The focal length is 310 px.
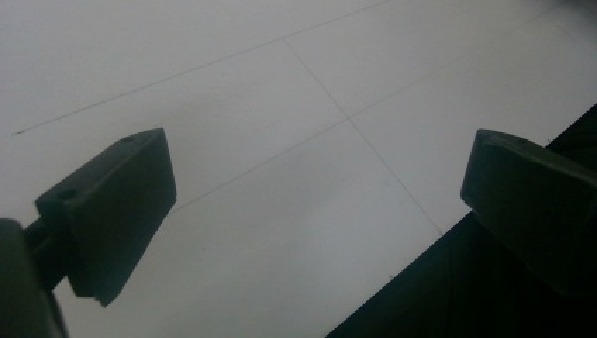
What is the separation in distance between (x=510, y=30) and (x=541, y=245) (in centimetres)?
35.6

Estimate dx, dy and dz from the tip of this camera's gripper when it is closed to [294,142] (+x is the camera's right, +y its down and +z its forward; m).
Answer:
(-0.007, -0.014, 0.111)

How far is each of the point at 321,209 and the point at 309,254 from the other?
3.1 centimetres

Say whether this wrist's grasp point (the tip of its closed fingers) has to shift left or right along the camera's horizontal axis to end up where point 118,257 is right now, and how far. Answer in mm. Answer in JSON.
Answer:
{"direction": "left", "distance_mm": 46}

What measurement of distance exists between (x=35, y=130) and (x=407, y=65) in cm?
28.3

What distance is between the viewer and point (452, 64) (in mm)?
286

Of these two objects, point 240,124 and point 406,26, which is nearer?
point 240,124

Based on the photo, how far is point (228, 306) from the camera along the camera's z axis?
0.166 metres

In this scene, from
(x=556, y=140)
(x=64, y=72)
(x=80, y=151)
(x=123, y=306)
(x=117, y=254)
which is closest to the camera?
(x=117, y=254)

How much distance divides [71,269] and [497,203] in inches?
3.75

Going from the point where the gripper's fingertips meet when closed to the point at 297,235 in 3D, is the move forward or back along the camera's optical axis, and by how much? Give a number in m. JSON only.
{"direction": "forward", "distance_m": 0.083}

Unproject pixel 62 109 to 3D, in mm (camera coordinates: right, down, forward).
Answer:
(-152, -39, 196)

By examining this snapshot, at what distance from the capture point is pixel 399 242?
0.662 feet

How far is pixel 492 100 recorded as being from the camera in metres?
0.275

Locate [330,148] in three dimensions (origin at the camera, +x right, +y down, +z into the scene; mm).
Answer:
(23, -15, 223)

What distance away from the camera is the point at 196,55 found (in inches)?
9.27

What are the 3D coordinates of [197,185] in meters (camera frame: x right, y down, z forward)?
(-0.063, 0.010, 0.192)

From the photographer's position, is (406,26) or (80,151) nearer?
(80,151)

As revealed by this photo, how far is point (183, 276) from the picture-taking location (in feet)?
0.552

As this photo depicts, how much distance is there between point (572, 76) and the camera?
312 mm

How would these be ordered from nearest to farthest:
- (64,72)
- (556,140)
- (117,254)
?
(117,254)
(64,72)
(556,140)

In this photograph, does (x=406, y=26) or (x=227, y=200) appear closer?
(x=227, y=200)

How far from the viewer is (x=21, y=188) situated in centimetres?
17.1

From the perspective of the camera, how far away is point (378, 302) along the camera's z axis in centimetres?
18.3

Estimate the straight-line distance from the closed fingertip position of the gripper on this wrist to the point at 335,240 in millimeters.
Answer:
101

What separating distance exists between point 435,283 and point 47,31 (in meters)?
0.320

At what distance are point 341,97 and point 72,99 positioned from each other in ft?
0.620
